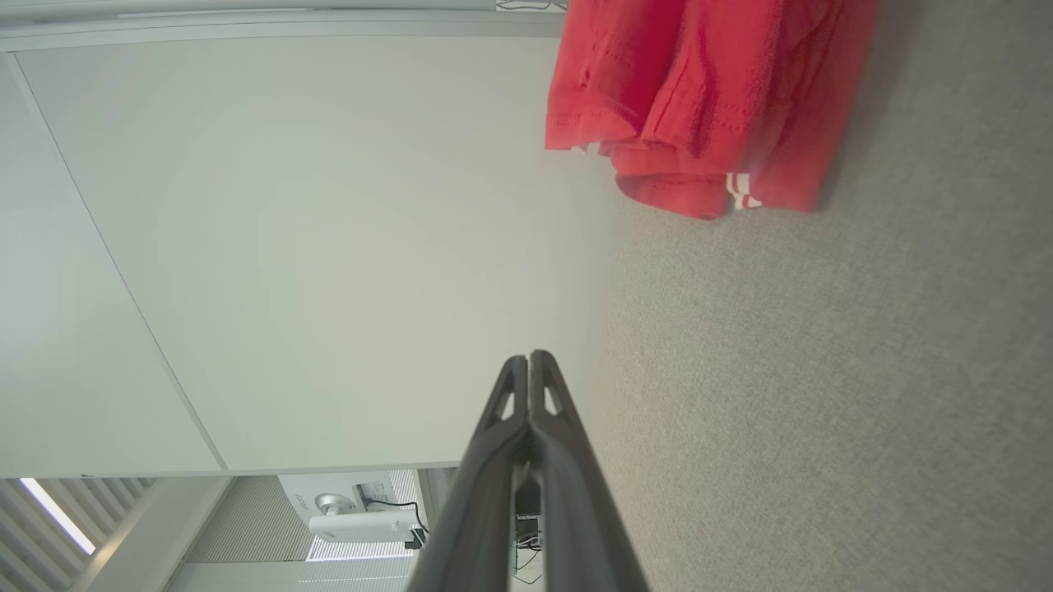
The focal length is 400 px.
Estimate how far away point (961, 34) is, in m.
0.105
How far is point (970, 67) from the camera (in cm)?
10.2
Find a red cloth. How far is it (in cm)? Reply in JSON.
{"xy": [703, 85], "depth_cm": 13.9}
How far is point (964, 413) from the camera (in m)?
0.110
